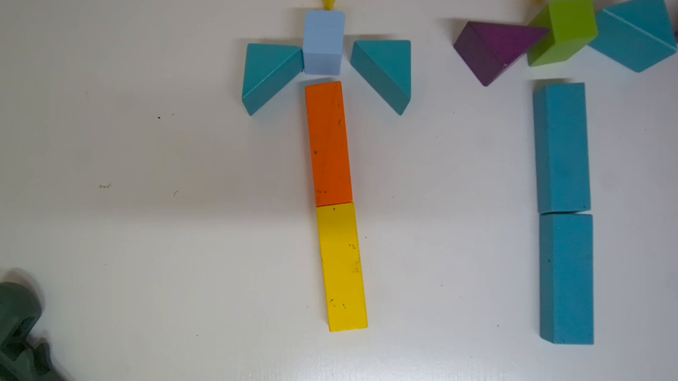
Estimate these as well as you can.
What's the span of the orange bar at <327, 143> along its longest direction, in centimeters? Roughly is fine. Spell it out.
nine centimetres
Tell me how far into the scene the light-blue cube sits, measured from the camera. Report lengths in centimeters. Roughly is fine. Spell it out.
twenty-three centimetres
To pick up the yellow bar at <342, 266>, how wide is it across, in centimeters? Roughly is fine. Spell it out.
three centimetres
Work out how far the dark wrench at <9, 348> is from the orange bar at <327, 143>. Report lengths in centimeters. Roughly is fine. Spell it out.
twenty-nine centimetres
